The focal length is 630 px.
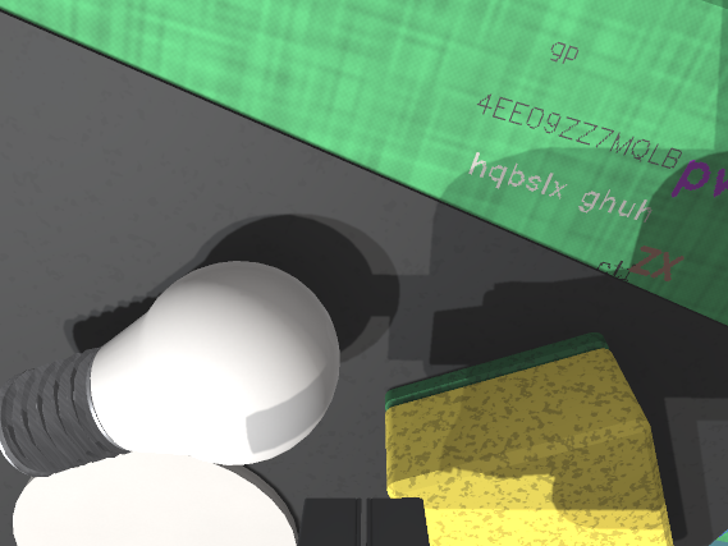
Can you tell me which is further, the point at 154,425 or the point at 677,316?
the point at 677,316

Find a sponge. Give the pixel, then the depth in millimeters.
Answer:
[534,475], 141 millimeters

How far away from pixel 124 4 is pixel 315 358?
80 mm

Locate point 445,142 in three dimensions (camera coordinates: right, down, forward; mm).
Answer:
(18, -29, 141)

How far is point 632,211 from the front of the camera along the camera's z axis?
14.8cm

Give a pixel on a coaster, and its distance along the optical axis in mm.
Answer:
(155, 527), 198 mm

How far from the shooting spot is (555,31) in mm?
129

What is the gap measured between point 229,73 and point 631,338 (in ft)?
0.389

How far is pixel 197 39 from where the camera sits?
0.130 meters

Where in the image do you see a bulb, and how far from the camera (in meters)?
(183, 379), 0.120 meters

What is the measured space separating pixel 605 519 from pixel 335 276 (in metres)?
0.087

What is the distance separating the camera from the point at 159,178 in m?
0.144

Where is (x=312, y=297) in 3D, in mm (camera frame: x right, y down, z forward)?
(-11, 5, 138)

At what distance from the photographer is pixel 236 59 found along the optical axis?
0.434 ft

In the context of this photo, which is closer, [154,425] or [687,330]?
[154,425]

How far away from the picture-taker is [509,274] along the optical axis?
156mm

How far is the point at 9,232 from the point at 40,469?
5.6cm

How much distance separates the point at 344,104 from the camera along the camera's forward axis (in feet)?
0.448

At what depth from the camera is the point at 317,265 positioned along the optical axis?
15.5 cm
